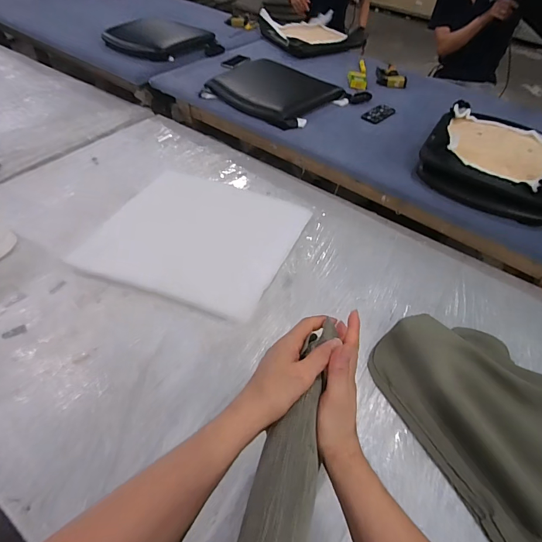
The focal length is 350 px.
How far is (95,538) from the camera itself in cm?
31.2

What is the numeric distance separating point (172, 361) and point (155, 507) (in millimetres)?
594

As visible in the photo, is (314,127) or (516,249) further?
(314,127)

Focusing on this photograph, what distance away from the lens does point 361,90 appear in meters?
1.572

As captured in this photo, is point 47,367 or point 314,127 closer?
point 47,367

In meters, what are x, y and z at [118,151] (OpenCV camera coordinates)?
(-0.613, -0.491, 1.502)

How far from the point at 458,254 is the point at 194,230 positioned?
870mm

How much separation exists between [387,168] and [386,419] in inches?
32.24

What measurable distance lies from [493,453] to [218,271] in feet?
2.649

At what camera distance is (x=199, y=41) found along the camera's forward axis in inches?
73.49

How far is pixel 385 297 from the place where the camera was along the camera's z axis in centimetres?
101.2

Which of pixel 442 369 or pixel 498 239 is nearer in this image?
pixel 442 369

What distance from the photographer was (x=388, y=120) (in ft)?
4.591

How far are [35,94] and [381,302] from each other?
78.68 inches

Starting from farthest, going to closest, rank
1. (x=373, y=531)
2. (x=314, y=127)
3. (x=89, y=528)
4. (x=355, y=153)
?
(x=314, y=127) > (x=355, y=153) > (x=373, y=531) > (x=89, y=528)

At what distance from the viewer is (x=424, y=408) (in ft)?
2.568

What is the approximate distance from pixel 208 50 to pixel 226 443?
6.534 ft

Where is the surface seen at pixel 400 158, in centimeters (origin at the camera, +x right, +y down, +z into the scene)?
(46.1, -39.9, 120.5)

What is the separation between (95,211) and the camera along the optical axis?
1262 millimetres

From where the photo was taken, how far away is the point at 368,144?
1.311 metres

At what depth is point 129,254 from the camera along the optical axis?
1123 millimetres

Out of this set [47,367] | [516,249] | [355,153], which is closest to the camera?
[47,367]

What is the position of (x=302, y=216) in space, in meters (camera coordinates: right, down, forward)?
(0.114, -0.186, 1.201)
